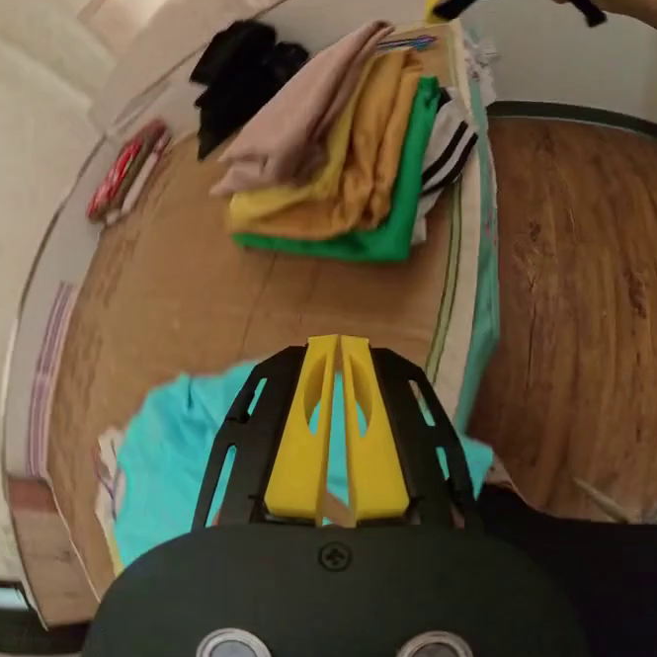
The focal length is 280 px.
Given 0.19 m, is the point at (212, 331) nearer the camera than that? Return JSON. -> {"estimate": false}
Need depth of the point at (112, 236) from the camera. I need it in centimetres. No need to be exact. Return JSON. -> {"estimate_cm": 123}
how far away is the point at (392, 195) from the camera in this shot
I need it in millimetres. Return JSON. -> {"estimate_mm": 280}
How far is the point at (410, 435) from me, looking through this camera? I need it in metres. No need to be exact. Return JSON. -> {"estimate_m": 0.08}
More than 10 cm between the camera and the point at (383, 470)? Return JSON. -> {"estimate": false}
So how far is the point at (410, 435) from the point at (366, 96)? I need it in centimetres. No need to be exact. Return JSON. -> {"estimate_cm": 36}
